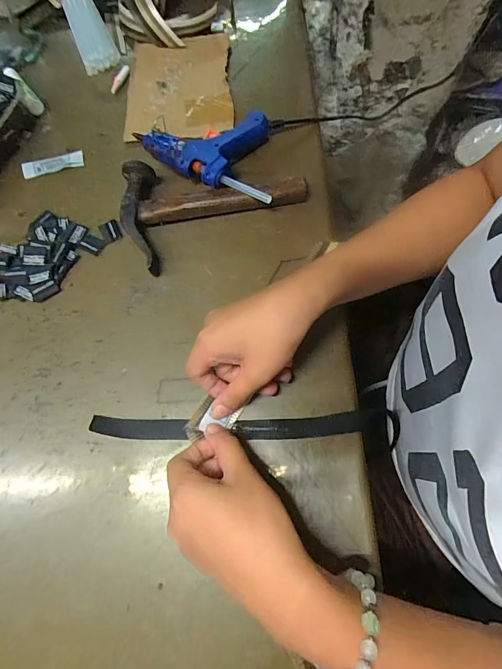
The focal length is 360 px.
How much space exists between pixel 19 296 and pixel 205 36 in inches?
15.99

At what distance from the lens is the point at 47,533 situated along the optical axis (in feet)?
0.961

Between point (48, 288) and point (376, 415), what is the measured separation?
37.7 centimetres

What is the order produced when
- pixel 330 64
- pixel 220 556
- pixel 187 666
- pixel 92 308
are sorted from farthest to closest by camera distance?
pixel 330 64 → pixel 92 308 → pixel 187 666 → pixel 220 556

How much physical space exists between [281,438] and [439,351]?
13.4cm

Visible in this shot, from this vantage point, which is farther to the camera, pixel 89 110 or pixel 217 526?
pixel 89 110

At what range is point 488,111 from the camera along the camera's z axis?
61.1cm

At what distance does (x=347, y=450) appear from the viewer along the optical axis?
0.940 ft

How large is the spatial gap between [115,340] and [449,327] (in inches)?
10.86

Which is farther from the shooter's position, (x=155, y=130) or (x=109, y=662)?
(x=155, y=130)

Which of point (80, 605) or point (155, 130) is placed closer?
point (80, 605)

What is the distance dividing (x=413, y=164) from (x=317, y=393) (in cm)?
55.5

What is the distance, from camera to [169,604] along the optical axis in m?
0.268

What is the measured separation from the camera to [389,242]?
27.2 centimetres

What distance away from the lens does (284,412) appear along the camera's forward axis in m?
0.301

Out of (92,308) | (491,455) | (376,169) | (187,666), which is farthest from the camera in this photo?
(376,169)

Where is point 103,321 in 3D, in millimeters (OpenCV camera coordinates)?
(-137, -13, 345)

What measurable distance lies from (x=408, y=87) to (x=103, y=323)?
19.89 inches

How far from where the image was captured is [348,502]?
277 mm

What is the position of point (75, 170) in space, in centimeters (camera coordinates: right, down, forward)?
(-19.8, -18.7, 41.1)

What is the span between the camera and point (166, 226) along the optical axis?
0.371 metres

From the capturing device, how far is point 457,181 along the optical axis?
288 mm

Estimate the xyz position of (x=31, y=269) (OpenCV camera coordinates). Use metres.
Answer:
(-0.215, -0.065, 0.363)
